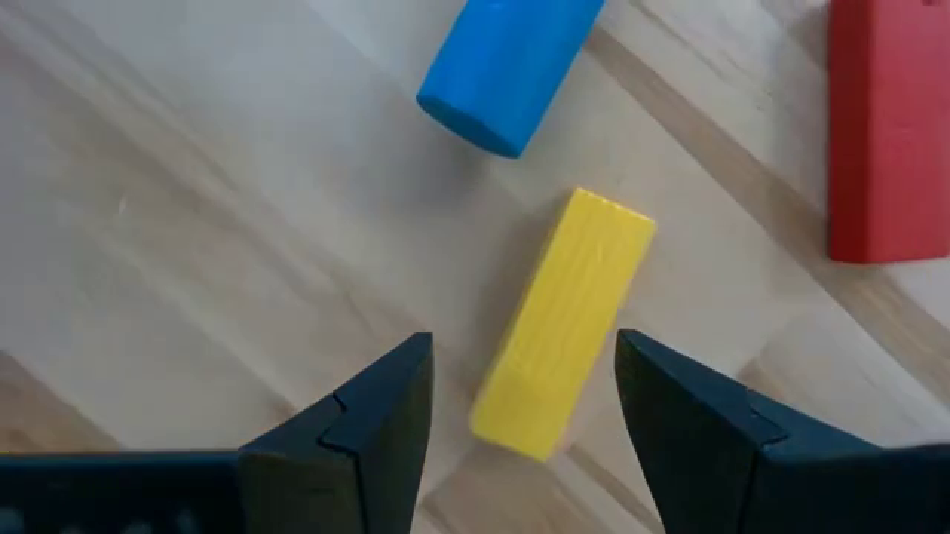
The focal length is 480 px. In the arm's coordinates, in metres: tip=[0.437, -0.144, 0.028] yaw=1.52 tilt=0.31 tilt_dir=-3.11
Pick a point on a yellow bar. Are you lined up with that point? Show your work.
Yellow bar: at (564, 322)
Where the gripper would land: (523, 335)
Gap right in the image ≈ 0.011 m
Gap up in the image ≈ 0.004 m
Image right, in the arm's axes = (cos(yaw), sin(yaw)) = (cos(1.52), sin(1.52)) = (0.051, 0.999)
Image up, in the arm's axes = (-sin(yaw), cos(yaw)) = (-0.999, 0.051)
Move = gap right × image right + gap up × image up = 0.011 × (0.051, 0.999) + 0.004 × (-0.999, 0.051) = (-0.003, 0.011) m
Target = tip + move = (0.437, -0.144) + (-0.003, 0.011) = (0.434, -0.133) m
Length of the move = √((-0.003)² + 0.011²) = 0.011 m
Lined up (within 0.02 m)? 0.011 < 0.02, so yes
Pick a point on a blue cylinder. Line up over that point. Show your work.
Blue cylinder: at (508, 68)
Where the gripper would land: (523, 335)
Gap right in the image ≈ -0.004 m
Gap up in the image ≈ 0.066 m
Image right, in the arm's axes = (cos(yaw), sin(yaw)) = (cos(1.52), sin(1.52)) = (0.051, 0.999)
Image up, in the arm's axes = (-sin(yaw), cos(yaw)) = (-0.999, 0.051)
Move = gap right × image right + gap up × image up = -0.004 × (0.051, 0.999) + 0.066 × (-0.999, 0.051) = (-0.066, -0.001) m
Target = tip + move = (0.437, -0.144) + (-0.066, -0.001) = (0.371, -0.145) m
Length of the move = √((-0.066)² + (-0.001)²) = 0.066 m
Lined up to begin with (within 0.02 m)? 0.066 ≥ 0.02, so no
